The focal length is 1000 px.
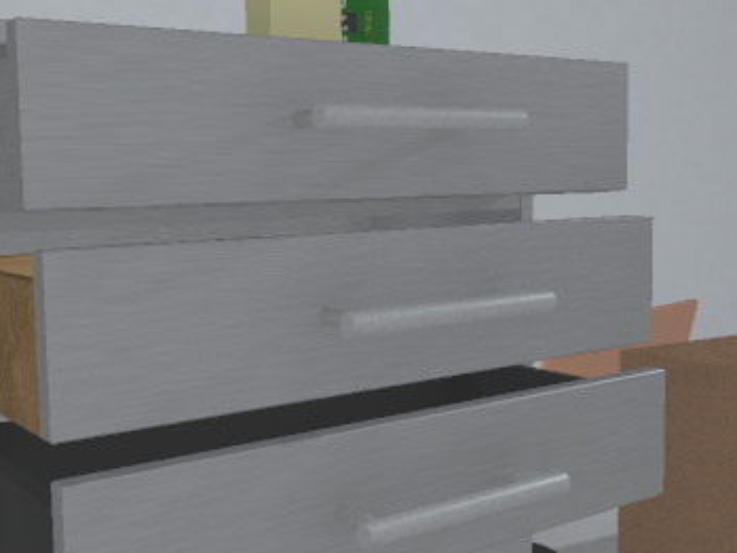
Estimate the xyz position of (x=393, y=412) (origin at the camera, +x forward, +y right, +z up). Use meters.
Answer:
(0.706, 0.017, -0.095)

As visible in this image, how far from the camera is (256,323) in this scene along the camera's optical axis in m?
0.44

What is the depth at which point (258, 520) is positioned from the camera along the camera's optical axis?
438mm

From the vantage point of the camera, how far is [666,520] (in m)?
0.93

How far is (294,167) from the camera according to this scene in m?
0.47

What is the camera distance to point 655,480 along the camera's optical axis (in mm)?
609

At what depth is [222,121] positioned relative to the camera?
0.45 metres

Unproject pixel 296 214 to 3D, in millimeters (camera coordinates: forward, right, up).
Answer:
(585, -42, 36)

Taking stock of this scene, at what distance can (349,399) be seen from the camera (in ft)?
2.24

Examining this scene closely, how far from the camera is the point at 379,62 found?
497mm

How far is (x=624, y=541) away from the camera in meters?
0.98
